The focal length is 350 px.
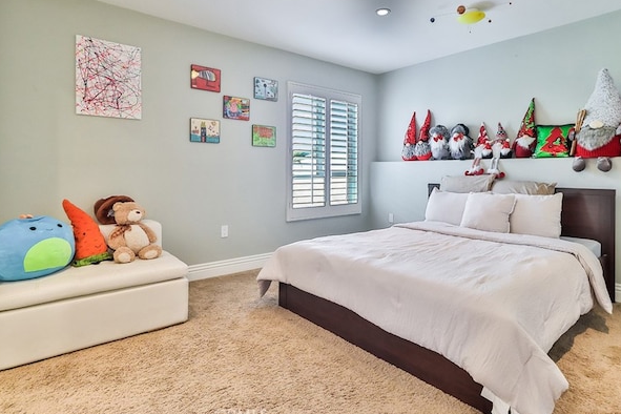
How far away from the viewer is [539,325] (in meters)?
1.63

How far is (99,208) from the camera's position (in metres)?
2.79

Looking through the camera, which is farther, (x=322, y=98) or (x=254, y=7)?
(x=322, y=98)

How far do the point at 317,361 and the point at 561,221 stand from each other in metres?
2.65

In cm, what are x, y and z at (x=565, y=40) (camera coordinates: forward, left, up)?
(320, -238, 155)

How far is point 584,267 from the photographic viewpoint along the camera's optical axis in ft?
7.47

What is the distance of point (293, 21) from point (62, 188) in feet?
7.95

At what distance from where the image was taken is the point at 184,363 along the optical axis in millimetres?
2004

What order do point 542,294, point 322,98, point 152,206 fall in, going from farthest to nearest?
1. point 322,98
2. point 152,206
3. point 542,294

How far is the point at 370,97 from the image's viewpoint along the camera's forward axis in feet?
16.1

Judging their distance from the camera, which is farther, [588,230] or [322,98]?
[322,98]

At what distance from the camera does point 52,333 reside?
205cm

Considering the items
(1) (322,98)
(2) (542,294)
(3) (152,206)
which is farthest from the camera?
(1) (322,98)

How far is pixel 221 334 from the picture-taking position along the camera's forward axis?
235 cm

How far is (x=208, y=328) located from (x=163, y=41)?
256cm

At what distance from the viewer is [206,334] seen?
2351 millimetres

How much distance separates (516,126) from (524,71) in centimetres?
54

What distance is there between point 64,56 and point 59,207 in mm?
1199

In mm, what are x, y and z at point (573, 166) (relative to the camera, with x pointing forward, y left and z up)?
(3072, -2337, 361)

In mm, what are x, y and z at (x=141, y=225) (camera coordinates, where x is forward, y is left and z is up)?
(2725, 1302, -140)

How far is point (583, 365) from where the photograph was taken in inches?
76.8

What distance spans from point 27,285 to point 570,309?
310cm

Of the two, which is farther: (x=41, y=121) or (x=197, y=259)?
(x=197, y=259)
